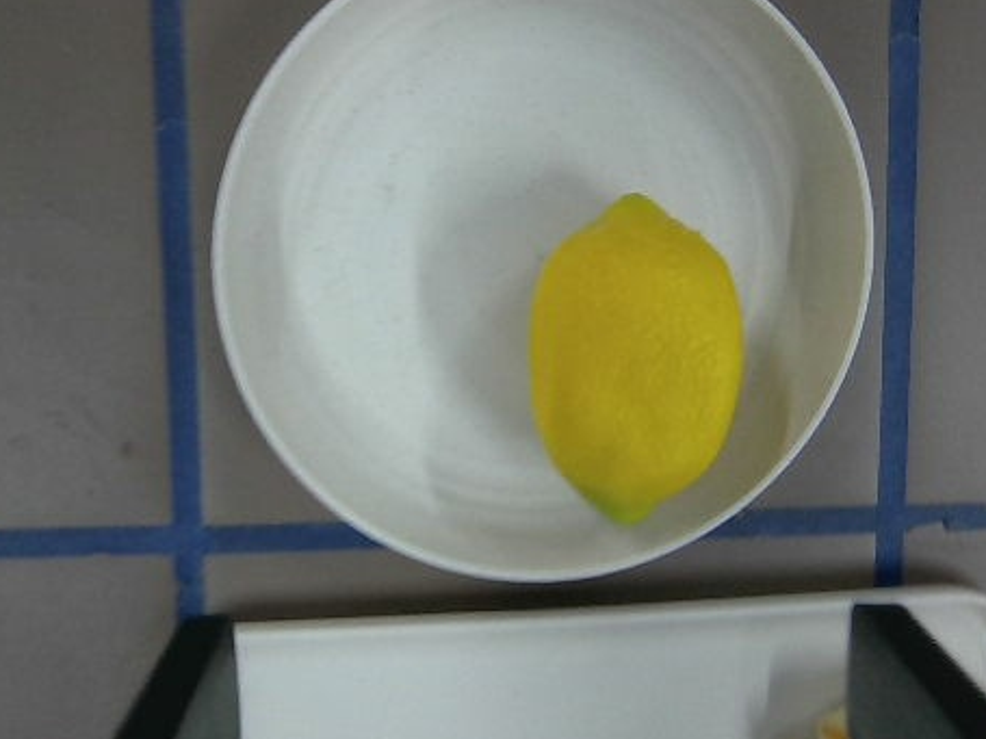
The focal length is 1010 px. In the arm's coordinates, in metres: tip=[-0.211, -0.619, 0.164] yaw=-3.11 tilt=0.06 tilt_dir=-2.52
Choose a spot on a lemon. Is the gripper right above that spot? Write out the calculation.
Lemon: at (638, 345)
Spot straight below the gripper: (473, 406)
Gap right in the picture ≈ 0.042 m
Gap up in the picture ≈ 0.028 m
Picture right, in the arm's axes = (cos(yaw), sin(yaw)) = (cos(-3.11), sin(-3.11)) = (-1.000, -0.032)
Picture up, in the arm's axes = (-sin(yaw), cos(yaw)) = (0.032, -1.000)
Move = gap right * picture right + gap up * picture up = 0.042 * (-1.000, -0.032) + 0.028 * (0.032, -1.000) = (-0.041, -0.029) m
Target = tip + move = (-0.211, -0.619) + (-0.041, -0.029) = (-0.252, -0.648) m
Distance to move = sqrt((-0.041)^2 + (-0.029)^2) = 0.050 m
Lined up (within 0.02 m)? 0.050 >= 0.02, so no
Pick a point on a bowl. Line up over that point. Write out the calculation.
Bowl: at (527, 72)
Spot straight below the gripper: (473, 406)
Gap right in the picture ≈ 0.018 m
Gap up in the picture ≈ 0.106 m
Picture right, in the arm's axes = (cos(yaw), sin(yaw)) = (cos(-3.11), sin(-3.11)) = (-1.000, -0.032)
Picture up, in the arm's axes = (-sin(yaw), cos(yaw)) = (0.032, -1.000)
Move = gap right * picture right + gap up * picture up = 0.018 * (-1.000, -0.032) + 0.106 * (0.032, -1.000) = (-0.015, -0.107) m
Target = tip + move = (-0.211, -0.619) + (-0.015, -0.107) = (-0.226, -0.726) m
Distance to move = sqrt((-0.015)^2 + (-0.107)^2) = 0.108 m
Already lined up (within 0.02 m)? 0.108 >= 0.02, so no
